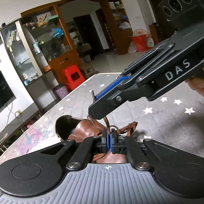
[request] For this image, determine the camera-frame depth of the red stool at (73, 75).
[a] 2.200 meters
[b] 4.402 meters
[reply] [a]
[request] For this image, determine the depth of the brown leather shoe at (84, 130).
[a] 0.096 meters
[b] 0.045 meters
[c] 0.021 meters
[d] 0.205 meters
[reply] [d]
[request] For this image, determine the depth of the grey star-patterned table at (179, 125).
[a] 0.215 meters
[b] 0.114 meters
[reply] [a]
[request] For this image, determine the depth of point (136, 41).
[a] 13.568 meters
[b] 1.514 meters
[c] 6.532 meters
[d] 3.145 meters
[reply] [d]
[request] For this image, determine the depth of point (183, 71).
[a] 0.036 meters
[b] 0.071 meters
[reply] [b]
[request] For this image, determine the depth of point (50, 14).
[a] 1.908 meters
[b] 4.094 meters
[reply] [a]
